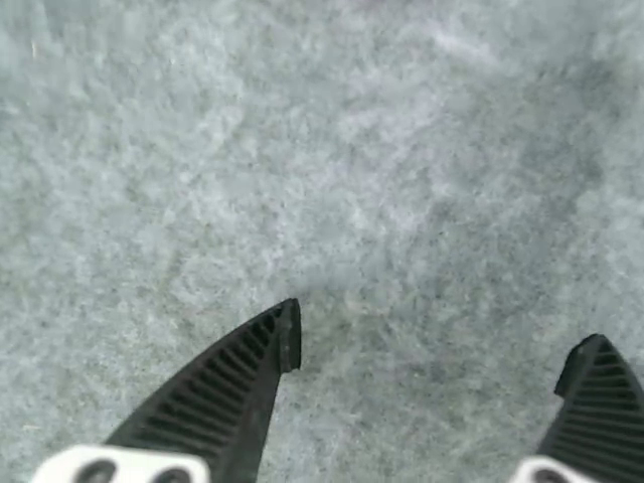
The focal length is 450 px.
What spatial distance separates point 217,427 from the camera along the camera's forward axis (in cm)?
8.2

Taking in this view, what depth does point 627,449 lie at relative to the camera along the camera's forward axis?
0.08 m

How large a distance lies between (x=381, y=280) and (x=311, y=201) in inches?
1.20

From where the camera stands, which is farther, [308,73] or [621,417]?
[308,73]

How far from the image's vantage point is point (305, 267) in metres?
0.13

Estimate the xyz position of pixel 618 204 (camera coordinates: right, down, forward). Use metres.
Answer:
(0.084, -0.011, 0.134)

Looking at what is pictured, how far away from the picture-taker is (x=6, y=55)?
116 mm

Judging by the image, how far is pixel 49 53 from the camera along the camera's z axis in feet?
0.39

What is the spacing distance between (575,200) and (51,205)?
0.479 feet

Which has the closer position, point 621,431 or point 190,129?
point 621,431

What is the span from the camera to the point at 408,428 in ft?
0.45

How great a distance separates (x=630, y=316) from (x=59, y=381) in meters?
0.17

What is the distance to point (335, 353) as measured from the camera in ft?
0.43

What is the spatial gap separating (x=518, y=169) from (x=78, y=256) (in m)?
0.12

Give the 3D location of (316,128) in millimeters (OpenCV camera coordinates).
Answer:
(-4, -31, 125)

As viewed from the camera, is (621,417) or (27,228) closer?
(621,417)

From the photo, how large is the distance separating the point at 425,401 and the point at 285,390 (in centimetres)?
4.2

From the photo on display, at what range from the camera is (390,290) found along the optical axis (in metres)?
0.13

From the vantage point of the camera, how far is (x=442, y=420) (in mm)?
136

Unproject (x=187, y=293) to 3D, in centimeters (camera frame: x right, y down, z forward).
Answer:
(-4.0, 1.4, 12.7)
